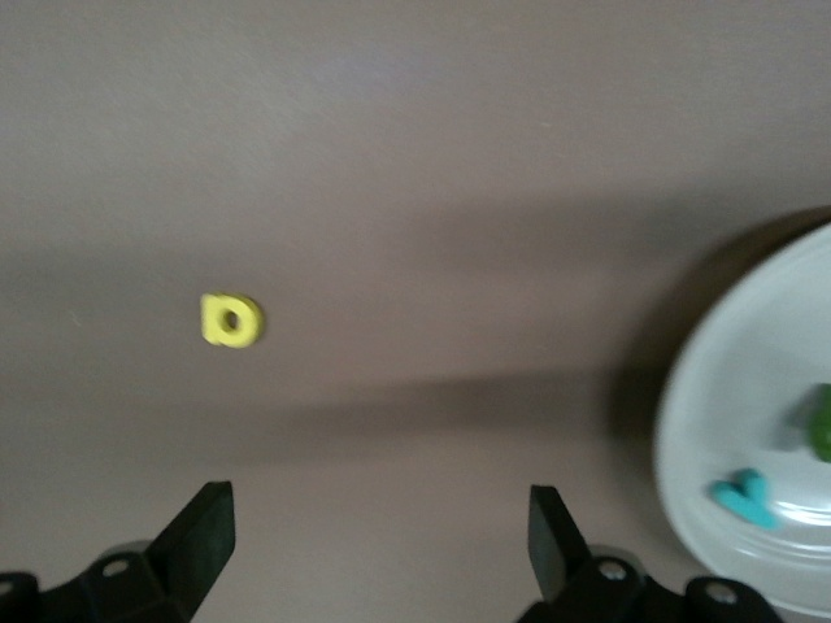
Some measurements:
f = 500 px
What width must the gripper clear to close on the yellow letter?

Around 1.1 in

